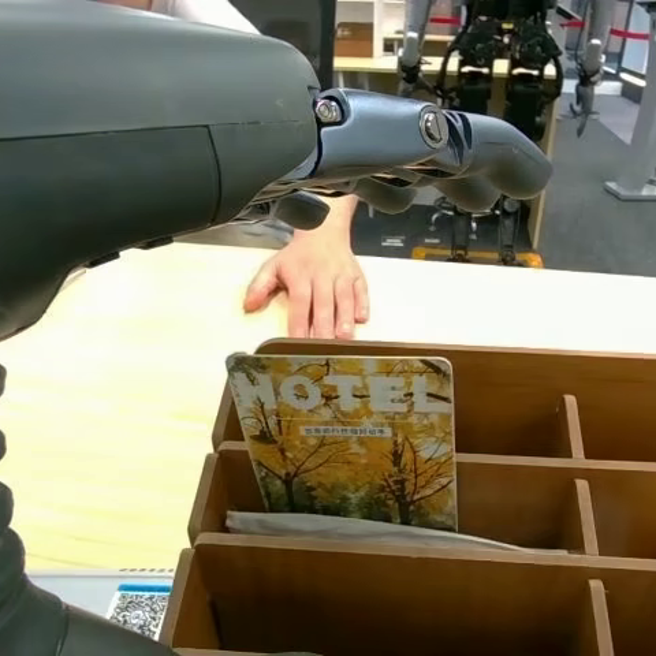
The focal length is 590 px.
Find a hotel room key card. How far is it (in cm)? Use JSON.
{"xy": [350, 438], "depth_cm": 13.7}
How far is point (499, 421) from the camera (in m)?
0.17
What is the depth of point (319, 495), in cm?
14.9
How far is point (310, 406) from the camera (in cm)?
13.3
